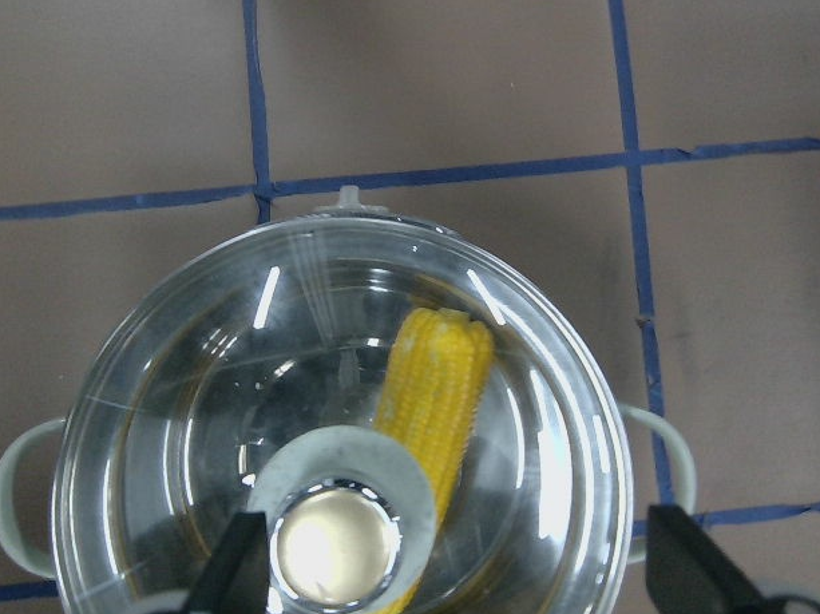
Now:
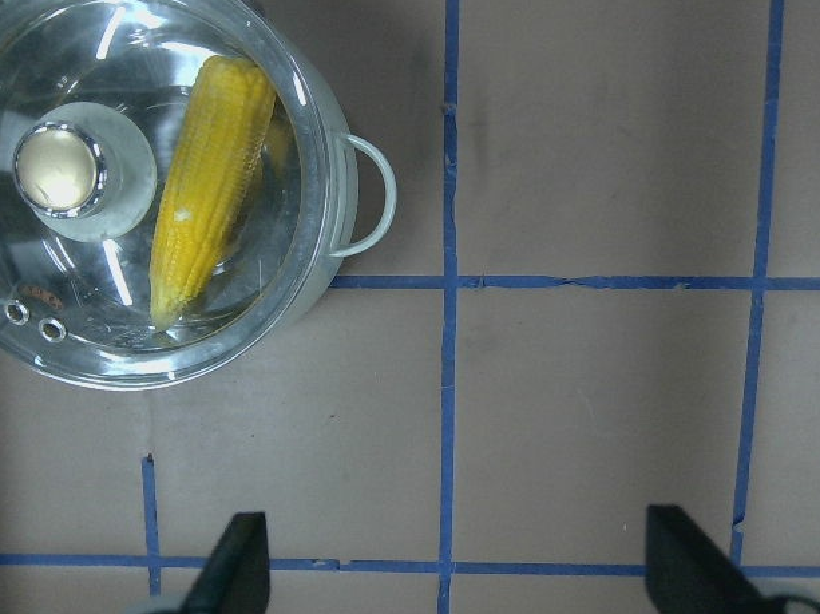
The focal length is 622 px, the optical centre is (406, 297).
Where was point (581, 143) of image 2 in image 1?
[798, 347]
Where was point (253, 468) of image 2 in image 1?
out of view
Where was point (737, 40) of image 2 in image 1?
out of view
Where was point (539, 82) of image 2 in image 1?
[742, 283]
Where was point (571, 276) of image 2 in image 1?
[809, 500]
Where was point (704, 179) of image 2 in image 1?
out of view
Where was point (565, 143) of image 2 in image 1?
[780, 349]
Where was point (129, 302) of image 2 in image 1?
out of view
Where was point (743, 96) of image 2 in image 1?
out of view
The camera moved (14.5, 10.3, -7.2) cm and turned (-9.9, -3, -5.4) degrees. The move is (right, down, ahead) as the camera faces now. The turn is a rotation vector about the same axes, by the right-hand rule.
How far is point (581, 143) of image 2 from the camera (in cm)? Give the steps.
In image 1: (798, 347)
Lens distortion: small
Without the rotation = (798, 347) rotated by (9.9, 3, 5.4) degrees = (842, 279)
Shift in x = 842 - 581 = 261 px
Pixels from centre = 842 - 406 = 436 px
Depth = (focal length * move right - pixels from centre * move ahead) / shift = (622 * 14.5 - 436 * (-7.2)) / 261 = (9019 - (-3139.2)) / 261 = 12158.2 / 261 = 46.6 cm
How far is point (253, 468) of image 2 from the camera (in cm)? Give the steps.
In image 1: out of view, so can't triangulate
Depth ~ 50.7 cm
